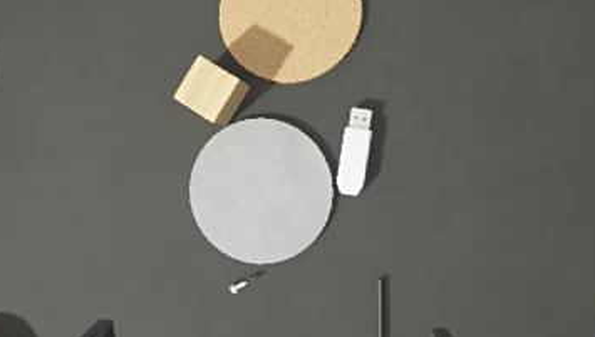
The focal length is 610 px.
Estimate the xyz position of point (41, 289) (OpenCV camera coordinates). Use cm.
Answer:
(-17.6, 8.6, 39.4)

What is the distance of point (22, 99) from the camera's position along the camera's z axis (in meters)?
0.398

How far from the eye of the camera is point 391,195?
0.364m

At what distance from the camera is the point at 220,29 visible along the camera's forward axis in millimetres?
379

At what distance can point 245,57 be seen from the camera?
0.373 m

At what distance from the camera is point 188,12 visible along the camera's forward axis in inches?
15.06

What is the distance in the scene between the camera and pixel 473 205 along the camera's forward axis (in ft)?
1.170

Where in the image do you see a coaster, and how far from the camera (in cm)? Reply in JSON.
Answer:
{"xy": [260, 190], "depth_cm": 37.0}

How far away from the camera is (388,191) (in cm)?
36.4

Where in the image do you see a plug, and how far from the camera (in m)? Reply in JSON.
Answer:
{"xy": [356, 151], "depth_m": 0.357}

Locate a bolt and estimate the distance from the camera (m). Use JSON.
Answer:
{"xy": [237, 287], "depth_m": 0.371}

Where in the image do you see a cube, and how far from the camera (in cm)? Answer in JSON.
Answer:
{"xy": [212, 91], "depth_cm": 34.9}

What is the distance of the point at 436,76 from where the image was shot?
361 millimetres
